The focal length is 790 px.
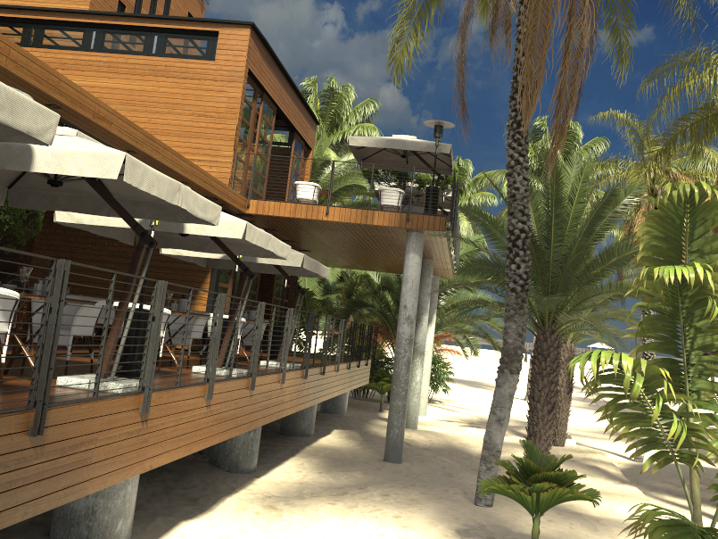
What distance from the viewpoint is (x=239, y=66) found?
1701 cm

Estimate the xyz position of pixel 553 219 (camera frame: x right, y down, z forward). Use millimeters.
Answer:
(3493, -905, 14027)

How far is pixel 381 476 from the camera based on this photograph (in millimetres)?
14579

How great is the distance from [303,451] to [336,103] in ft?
97.2

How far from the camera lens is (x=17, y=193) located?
8708 mm

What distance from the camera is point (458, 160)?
5589 cm

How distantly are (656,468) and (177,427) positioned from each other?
4489 mm

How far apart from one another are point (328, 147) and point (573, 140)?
13763mm

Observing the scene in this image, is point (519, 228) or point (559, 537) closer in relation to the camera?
point (559, 537)

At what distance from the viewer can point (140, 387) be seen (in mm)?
7004

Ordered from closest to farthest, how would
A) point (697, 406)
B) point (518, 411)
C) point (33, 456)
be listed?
1. point (33, 456)
2. point (697, 406)
3. point (518, 411)

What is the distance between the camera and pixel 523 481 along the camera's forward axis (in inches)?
395

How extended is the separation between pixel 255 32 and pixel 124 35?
2.92m

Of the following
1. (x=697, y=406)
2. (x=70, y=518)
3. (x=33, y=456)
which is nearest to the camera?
(x=33, y=456)

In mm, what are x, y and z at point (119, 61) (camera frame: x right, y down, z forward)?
(-5219, -4559, 17356)

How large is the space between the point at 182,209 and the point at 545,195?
26.8 feet

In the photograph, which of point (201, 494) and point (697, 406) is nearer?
point (697, 406)

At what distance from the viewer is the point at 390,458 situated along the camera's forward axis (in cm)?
1646

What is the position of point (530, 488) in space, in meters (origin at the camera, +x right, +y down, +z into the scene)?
(2.06, 2.63, 9.55)

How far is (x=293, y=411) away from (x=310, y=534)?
11.9 feet

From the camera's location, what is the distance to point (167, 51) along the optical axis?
687 inches

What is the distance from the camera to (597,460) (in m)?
19.6

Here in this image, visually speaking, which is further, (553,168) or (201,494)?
(553,168)
